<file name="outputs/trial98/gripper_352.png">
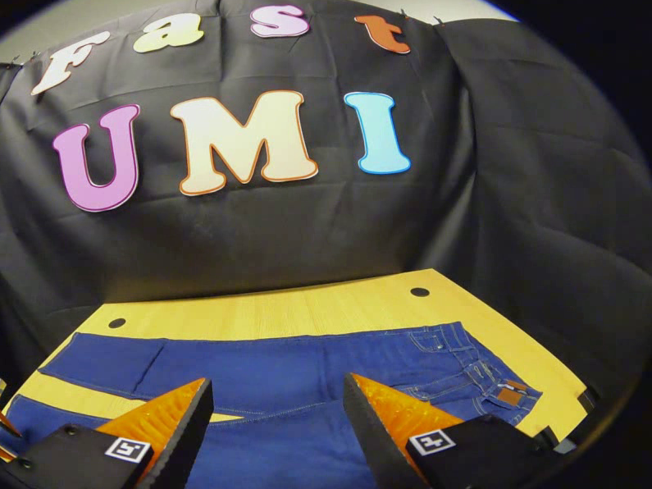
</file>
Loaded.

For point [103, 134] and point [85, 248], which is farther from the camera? Point [85, 248].
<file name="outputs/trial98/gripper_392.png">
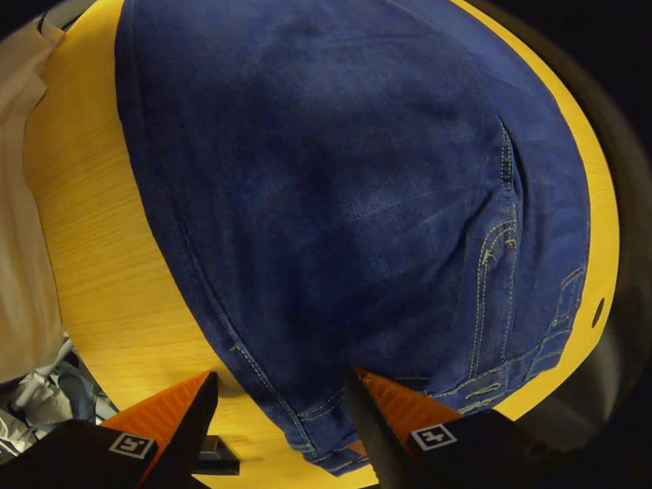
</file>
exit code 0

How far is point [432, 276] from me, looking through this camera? 5.4 inches.
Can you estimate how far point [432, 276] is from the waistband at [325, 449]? 6.1 inches.
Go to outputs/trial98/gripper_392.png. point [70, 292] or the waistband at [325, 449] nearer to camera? Point [70, 292].
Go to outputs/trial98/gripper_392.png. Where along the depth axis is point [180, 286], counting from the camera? 4.3 inches.
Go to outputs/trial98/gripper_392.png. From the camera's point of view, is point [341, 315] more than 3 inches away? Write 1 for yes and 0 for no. 1
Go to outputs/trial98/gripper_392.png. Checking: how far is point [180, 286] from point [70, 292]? 3.3 inches.
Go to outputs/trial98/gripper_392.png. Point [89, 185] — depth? 3.8 inches.
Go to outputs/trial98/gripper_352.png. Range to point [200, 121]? 20.7 inches.
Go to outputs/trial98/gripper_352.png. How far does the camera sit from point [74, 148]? 15.1 inches.
